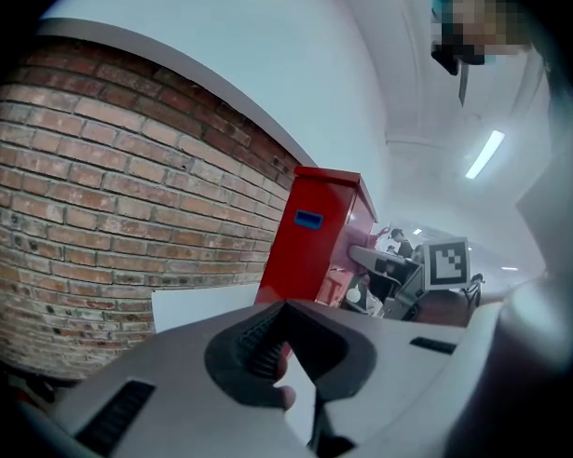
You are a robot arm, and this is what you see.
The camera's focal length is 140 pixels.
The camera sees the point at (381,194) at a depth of 2.097 m.
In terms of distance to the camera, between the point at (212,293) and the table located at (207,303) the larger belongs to the point at (212,293).
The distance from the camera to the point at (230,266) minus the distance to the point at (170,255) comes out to 0.203 m.
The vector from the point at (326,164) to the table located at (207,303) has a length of 0.828 m.
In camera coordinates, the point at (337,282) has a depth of 0.384 m.
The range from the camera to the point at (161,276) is 0.386 m.
